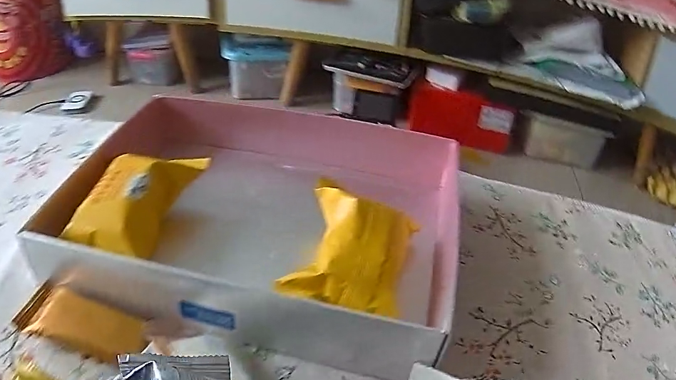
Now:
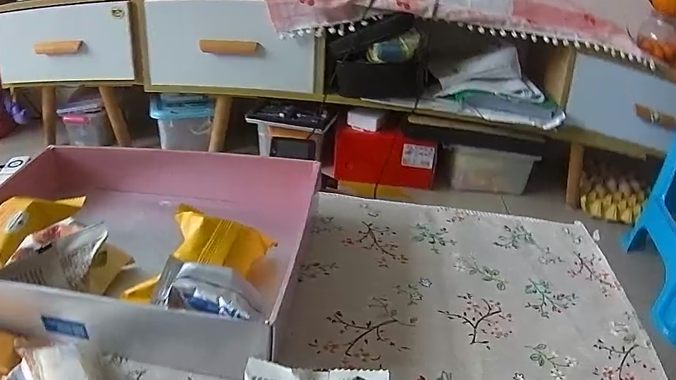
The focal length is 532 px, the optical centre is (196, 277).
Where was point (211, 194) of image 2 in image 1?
[339, 162]
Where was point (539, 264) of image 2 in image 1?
[648, 267]
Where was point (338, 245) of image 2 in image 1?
[470, 231]
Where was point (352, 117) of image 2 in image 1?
[432, 73]
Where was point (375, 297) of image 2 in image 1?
[511, 293]
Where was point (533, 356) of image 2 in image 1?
[649, 368]
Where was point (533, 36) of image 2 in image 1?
[619, 14]
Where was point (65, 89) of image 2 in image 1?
[132, 24]
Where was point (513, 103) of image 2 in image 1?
[595, 78]
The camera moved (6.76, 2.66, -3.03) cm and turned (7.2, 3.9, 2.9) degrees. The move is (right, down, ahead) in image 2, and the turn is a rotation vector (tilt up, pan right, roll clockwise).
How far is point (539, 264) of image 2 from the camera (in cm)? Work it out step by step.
Same point in image 1: (648, 267)
Lens distortion: too large to triangulate
Estimated depth ≈ 37.3 cm
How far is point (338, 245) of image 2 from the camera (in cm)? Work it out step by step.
Same point in image 1: (470, 231)
Lens distortion: too large to triangulate
Estimated depth ≈ 40.1 cm
